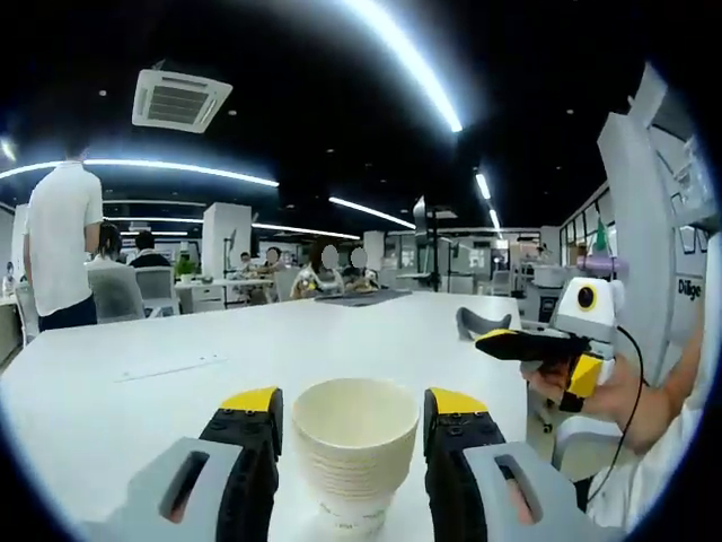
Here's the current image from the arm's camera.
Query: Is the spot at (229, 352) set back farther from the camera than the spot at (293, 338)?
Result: no
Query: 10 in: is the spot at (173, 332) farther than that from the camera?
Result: yes
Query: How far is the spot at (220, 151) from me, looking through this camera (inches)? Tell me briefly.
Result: That's 100.9 in.
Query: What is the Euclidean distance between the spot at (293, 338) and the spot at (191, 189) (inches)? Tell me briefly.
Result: Roughly 185.3 in.
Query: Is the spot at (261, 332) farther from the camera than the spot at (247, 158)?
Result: no
